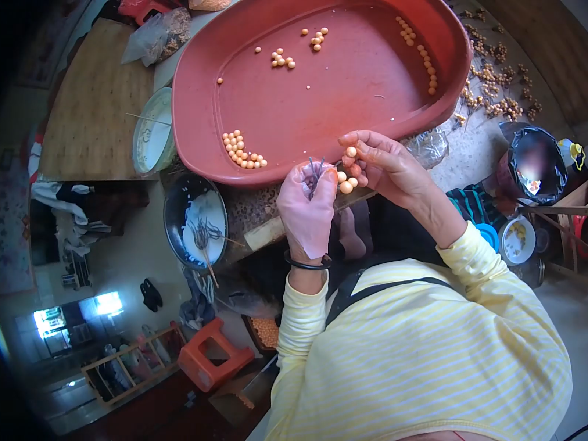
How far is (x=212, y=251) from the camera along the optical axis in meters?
0.457

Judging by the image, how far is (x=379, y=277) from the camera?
1.091 ft

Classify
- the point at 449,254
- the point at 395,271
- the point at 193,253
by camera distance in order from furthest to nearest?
the point at 193,253, the point at 395,271, the point at 449,254

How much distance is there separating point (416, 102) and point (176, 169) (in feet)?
1.642

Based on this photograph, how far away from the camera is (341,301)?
34.5cm

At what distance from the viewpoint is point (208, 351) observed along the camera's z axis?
1213 mm

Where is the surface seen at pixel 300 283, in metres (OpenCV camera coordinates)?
(0.007, 0.081, 0.284)

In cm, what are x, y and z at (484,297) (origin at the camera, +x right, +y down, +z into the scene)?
(26.1, 11.1, 21.9)

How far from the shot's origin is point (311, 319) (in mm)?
311

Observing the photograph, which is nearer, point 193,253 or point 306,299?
point 306,299

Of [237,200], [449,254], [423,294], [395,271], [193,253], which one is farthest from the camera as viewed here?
[193,253]

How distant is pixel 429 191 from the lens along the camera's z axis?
0.248 meters

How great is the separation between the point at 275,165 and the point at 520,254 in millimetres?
838

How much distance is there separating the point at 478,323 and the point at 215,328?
3.872 ft

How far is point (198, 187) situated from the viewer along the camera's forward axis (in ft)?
1.503

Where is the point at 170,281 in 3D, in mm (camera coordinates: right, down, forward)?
(-849, 405, 1329)

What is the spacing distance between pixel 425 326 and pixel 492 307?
0.385 ft

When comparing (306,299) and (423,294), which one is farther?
(306,299)

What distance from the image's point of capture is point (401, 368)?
16.2cm

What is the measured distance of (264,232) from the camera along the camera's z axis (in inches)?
16.23

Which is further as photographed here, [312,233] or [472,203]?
[472,203]

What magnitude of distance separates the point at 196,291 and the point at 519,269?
1390 mm

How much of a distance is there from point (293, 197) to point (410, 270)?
224 millimetres
